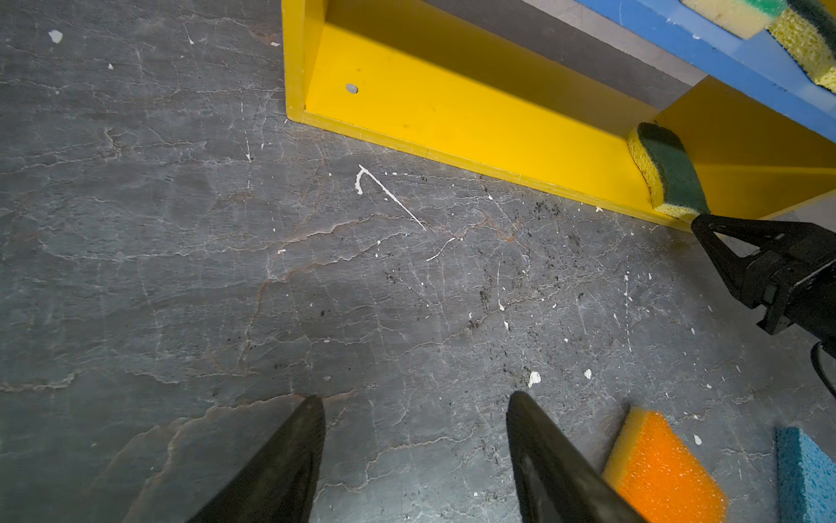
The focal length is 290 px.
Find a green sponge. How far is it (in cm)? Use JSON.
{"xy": [657, 149], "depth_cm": 34.3}
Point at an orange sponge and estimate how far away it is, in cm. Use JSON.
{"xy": [654, 471], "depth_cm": 19.0}
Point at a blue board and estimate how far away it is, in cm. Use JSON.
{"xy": [750, 64], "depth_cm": 18.7}
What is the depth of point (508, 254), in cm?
24.6
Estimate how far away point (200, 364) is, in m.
0.148
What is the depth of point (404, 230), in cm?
22.0
